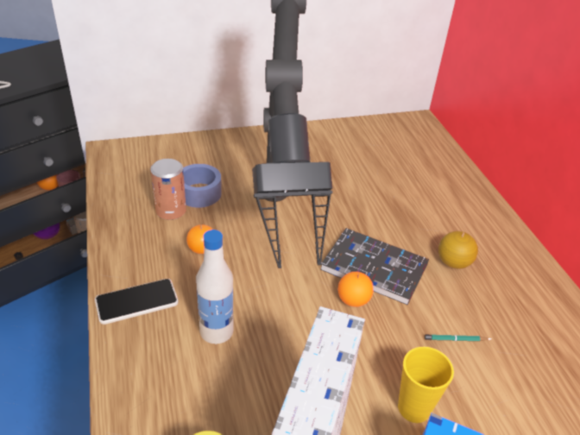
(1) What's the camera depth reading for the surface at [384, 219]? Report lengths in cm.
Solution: approximately 132.8 centimeters
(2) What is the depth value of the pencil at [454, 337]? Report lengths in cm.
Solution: approximately 107.3 centimeters
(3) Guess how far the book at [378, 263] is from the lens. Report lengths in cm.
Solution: approximately 119.7 centimeters
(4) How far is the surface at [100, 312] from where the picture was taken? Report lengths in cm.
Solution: approximately 107.4 centimeters
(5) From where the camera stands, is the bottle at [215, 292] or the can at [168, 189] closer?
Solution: the bottle
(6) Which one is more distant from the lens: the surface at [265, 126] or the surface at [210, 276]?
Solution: the surface at [265, 126]
